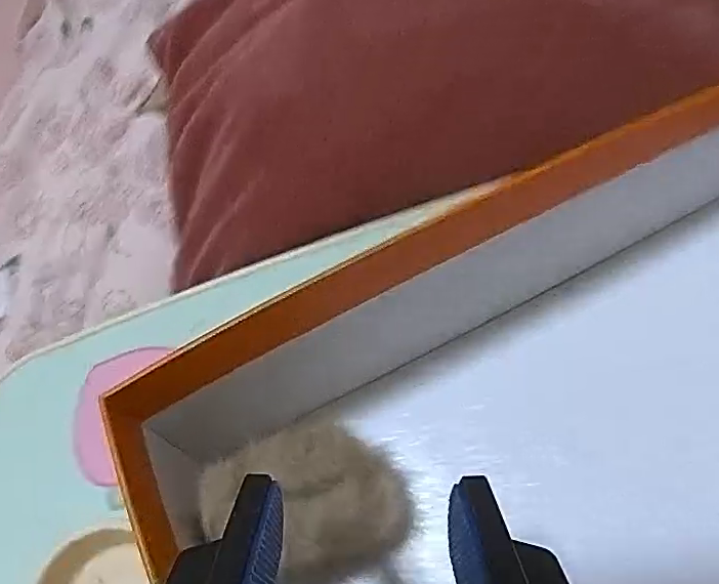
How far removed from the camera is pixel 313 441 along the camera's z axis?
0.181 meters

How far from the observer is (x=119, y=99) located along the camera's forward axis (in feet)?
1.560

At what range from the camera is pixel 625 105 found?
22.6 cm

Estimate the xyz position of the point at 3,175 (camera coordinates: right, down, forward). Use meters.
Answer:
(-0.306, -0.105, 0.478)

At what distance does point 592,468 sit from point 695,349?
0.054m

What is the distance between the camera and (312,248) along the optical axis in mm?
232

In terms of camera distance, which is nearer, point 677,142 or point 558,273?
point 677,142

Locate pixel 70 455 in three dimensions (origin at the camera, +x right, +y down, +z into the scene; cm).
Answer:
(-10.8, 5.9, 21.2)

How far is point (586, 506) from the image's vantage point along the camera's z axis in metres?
0.168

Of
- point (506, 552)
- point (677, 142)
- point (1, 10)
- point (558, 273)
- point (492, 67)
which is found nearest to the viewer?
point (506, 552)

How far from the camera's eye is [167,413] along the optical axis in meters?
0.161

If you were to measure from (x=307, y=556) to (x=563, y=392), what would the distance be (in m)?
0.091

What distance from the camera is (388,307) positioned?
0.169 metres

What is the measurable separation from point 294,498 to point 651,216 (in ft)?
0.470

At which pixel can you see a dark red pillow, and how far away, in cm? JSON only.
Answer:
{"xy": [447, 58], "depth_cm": 23.6}

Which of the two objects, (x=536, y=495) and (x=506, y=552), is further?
(x=536, y=495)

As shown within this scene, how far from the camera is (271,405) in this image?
17.5 cm

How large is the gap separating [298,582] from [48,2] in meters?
0.656
